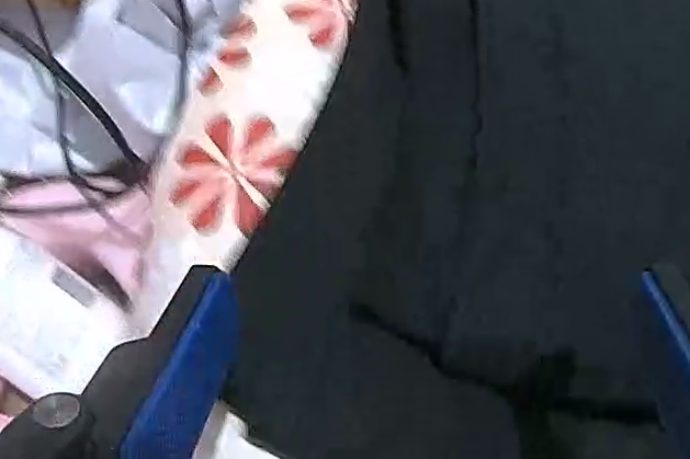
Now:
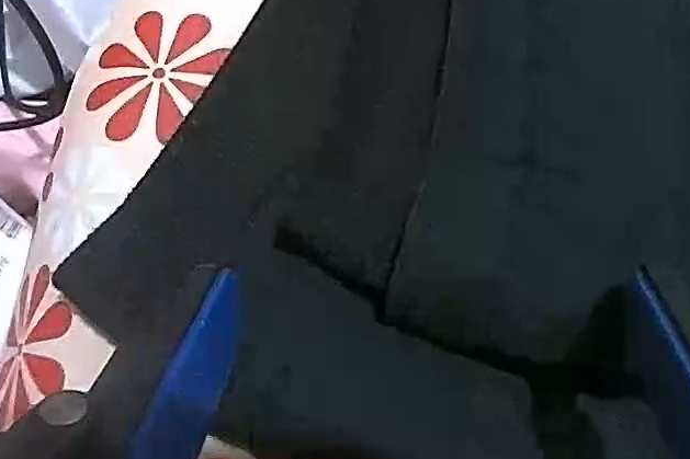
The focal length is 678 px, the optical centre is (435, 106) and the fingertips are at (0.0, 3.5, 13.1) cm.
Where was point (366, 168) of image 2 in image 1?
[418, 242]
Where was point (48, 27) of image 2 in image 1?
[114, 116]
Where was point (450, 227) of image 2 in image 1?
[494, 286]
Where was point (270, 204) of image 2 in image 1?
[340, 280]
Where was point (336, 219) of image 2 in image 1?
[396, 288]
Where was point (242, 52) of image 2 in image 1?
[303, 148]
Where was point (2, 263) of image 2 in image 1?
[81, 330]
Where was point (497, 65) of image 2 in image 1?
[524, 144]
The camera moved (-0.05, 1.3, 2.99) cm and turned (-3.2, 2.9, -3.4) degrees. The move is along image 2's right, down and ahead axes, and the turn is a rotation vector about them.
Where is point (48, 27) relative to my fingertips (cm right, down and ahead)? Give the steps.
Match in image 1: (114, 116)
Lens distortion: too large to triangulate
Estimated depth ≈ 26.9 cm
Right of the camera ≈ -17.5 cm
Down from the camera ≈ -3.5 cm
From the fingertips = (right, down, depth) - fingertips = (-17.5, -3.5, 26.9) - (0.0, 3.5, 13.1) = (-17.5, -7.0, 13.8) cm
Between the fingers? no
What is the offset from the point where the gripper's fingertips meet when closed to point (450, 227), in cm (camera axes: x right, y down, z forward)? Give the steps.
Match in image 1: (494, 286)
Lens distortion: too large to triangulate
Estimated depth ≈ 13.6 cm
Right of the camera = (x - centre x) × depth / focal length = (450 - 435) × 13.6 / 678 = 0.3 cm
Down from the camera = (y - centre y) × depth / focal length = (227 - 106) × 13.6 / 678 = 2.4 cm
From the fingertips = (right, down, depth) - fingertips = (0.3, 2.4, 13.6) - (0.0, 3.5, 13.1) = (0.3, -1.1, 0.5) cm
Between the fingers? maybe
